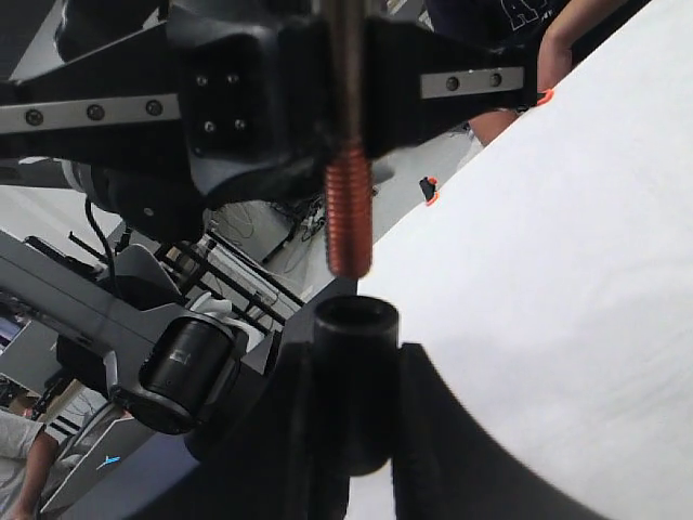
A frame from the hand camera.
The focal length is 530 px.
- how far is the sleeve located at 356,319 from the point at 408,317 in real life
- roughly 411 millimeters
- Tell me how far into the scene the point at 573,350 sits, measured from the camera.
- roughly 332 millimeters
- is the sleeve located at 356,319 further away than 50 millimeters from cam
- yes
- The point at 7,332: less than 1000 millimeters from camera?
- no
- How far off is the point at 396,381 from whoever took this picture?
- roughly 109 millimeters
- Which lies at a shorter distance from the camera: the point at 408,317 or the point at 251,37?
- the point at 251,37
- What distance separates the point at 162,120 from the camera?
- roughly 144 millimeters
